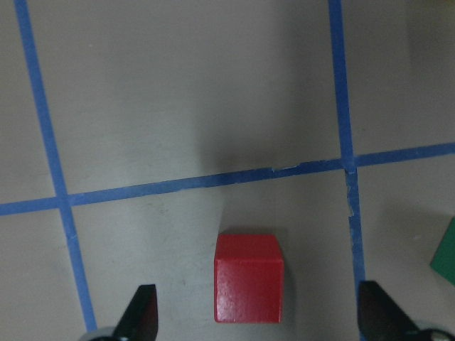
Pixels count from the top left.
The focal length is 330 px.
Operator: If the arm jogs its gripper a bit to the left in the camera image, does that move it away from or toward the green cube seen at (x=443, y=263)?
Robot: away from
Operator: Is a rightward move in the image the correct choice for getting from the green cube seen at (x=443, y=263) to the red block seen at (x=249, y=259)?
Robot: no
